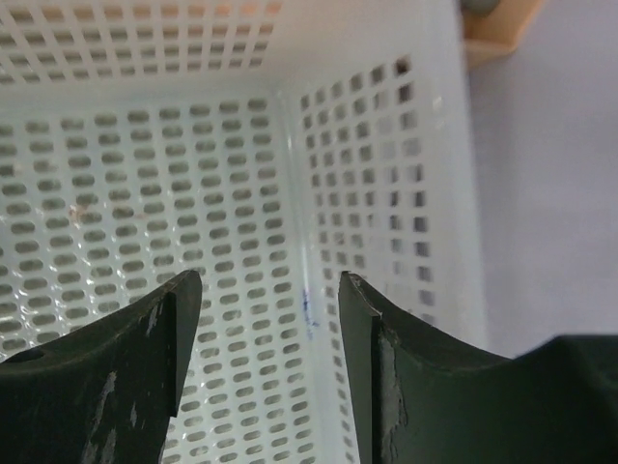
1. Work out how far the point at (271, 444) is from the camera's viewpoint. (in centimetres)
25.8 cm
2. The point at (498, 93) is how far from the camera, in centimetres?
24.3 cm
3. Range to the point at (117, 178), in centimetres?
21.4 cm
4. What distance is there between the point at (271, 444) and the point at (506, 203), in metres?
0.199 m
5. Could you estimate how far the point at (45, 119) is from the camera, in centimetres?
20.0 cm
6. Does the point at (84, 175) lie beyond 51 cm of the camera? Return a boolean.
false
